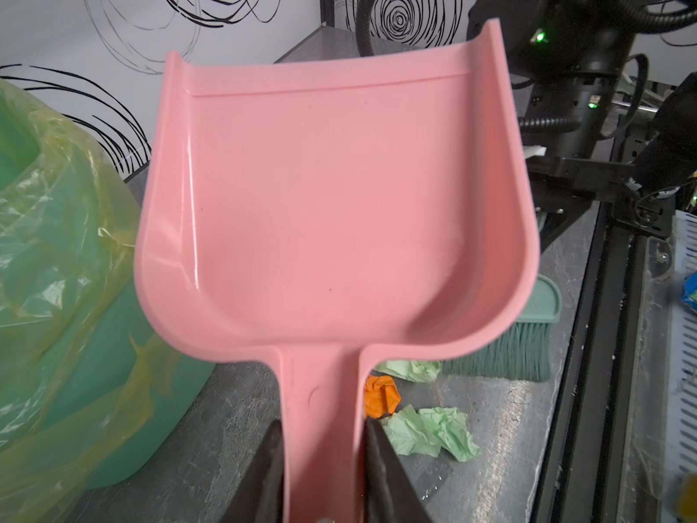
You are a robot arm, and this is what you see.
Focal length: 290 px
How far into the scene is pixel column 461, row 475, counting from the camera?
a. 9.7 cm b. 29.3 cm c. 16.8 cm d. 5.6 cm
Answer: b.
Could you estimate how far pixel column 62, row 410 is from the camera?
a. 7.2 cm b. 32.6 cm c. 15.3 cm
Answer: c.
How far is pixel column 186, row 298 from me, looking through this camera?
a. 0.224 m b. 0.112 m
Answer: b.
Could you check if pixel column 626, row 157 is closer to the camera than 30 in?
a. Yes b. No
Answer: a.
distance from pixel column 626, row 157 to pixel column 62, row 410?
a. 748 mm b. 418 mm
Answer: a.
